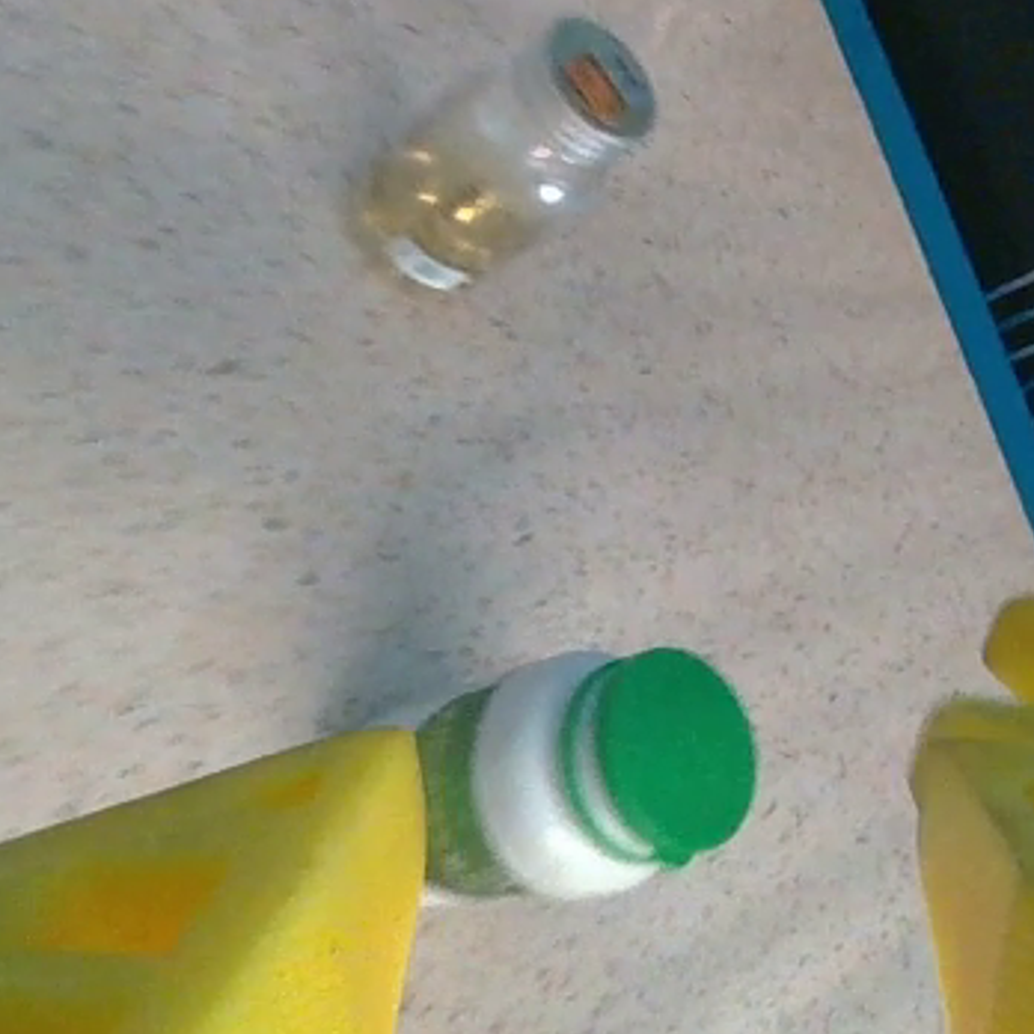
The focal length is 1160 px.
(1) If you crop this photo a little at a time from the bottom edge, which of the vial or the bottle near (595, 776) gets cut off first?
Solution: the bottle
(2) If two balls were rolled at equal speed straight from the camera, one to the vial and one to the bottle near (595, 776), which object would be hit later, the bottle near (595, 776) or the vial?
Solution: the vial
